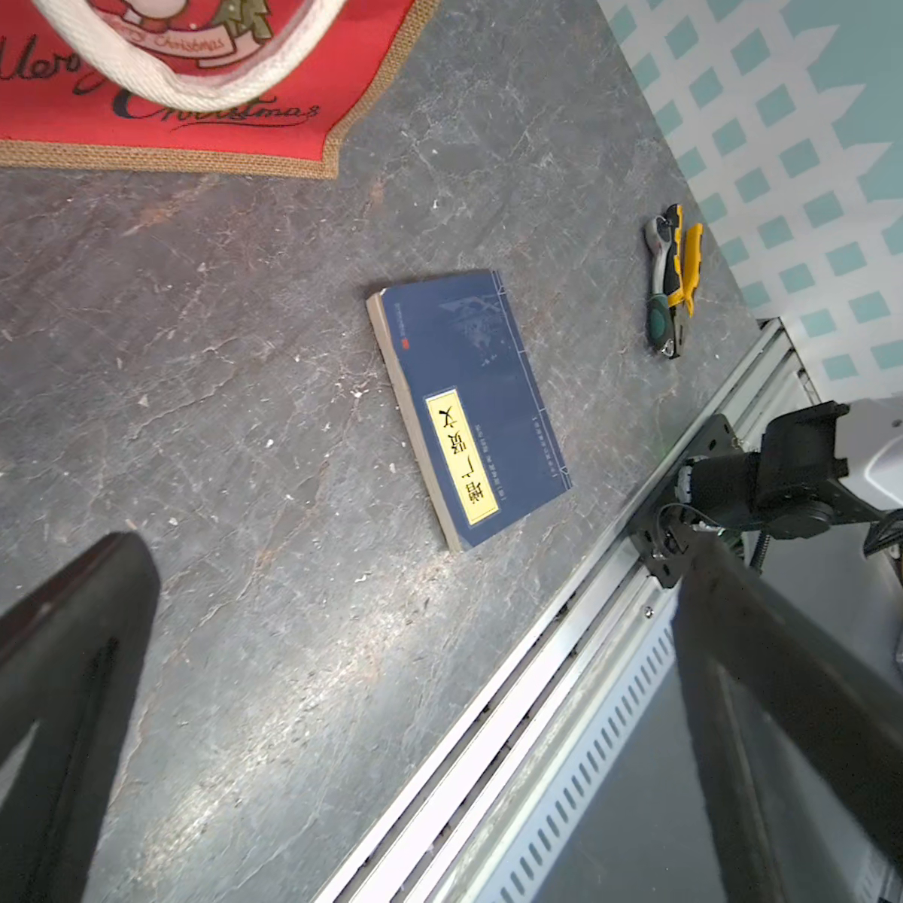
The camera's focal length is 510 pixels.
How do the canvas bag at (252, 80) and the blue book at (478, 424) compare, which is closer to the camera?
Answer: The canvas bag.
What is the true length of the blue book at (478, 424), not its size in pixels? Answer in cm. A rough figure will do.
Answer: 17 centimetres.
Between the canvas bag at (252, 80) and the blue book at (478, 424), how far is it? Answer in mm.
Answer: 233 millimetres.
